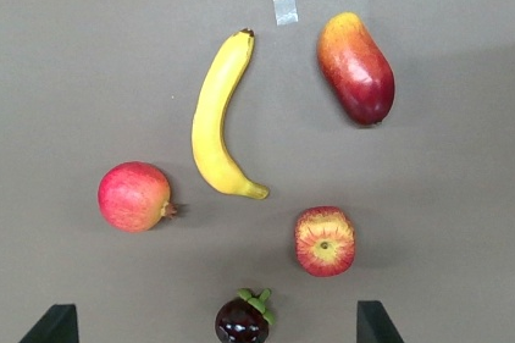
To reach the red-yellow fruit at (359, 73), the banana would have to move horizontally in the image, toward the right.
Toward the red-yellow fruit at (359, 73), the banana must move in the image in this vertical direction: up.
